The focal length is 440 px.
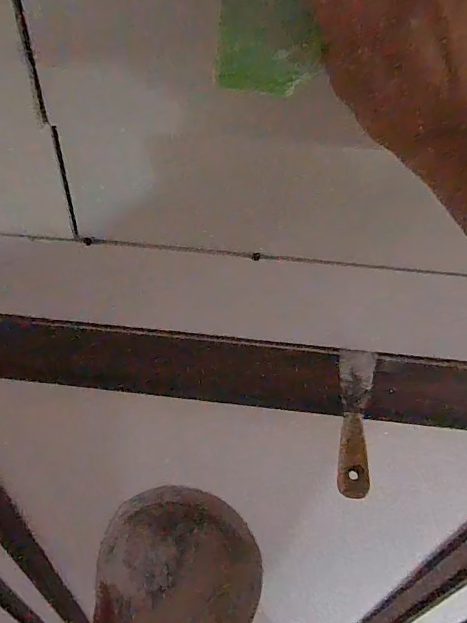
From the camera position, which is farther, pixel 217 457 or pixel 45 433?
pixel 217 457

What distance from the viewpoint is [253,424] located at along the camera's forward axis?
665 mm

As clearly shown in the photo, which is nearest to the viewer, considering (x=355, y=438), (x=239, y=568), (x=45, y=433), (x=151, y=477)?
(x=355, y=438)

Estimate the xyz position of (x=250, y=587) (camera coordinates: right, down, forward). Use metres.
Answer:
(0.019, 0.297, 0.442)

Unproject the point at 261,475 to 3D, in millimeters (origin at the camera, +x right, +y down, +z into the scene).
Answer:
(42, 252, 648)

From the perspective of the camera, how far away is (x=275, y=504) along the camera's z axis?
63.4cm

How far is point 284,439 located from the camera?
0.66 metres

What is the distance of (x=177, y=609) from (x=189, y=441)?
252 millimetres

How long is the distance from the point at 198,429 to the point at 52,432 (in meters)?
0.21

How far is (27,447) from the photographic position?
0.54 metres

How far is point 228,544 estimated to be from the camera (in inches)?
18.25

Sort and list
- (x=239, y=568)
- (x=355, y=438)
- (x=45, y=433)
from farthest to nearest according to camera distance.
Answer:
(x=45, y=433), (x=239, y=568), (x=355, y=438)

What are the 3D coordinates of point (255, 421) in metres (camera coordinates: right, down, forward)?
(0.034, 0.173, 0.666)

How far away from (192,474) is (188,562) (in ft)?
0.63

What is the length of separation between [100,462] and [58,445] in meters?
0.07

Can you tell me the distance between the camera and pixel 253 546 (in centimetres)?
45.9

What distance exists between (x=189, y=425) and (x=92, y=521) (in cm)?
19.4

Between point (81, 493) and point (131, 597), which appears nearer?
point (131, 597)

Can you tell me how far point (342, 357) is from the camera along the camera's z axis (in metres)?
0.46

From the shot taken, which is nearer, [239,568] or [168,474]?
[239,568]

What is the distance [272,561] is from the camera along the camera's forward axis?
0.61 m

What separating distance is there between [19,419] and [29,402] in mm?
24

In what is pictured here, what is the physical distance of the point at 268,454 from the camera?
2.149 feet
